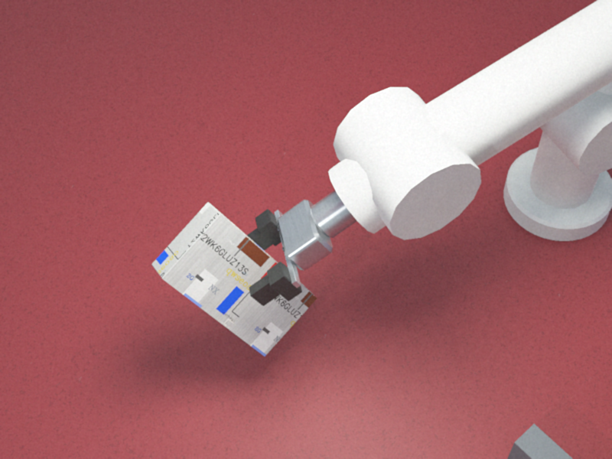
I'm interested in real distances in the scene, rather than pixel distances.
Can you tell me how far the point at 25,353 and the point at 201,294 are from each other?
29.2 centimetres

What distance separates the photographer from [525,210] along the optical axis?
1182mm

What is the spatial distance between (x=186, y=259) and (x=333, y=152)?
415 mm

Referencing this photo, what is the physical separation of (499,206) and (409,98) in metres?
0.354

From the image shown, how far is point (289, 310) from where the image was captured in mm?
1028

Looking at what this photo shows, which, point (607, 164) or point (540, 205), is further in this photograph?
point (540, 205)

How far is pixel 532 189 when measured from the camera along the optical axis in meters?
1.201

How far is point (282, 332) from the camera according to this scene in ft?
3.400

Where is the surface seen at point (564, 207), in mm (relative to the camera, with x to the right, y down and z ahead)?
(341, -29, 1180)

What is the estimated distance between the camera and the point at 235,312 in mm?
995

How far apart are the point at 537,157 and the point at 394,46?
0.360 meters

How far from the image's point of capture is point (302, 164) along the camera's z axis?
1.282m

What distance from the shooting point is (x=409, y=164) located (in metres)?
0.877

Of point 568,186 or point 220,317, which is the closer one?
point 220,317

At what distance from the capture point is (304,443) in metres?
1.038

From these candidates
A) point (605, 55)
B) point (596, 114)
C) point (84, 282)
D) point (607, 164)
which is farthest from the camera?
point (84, 282)

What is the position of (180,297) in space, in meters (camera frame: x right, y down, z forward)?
(-0.162, 0.088, 1.156)
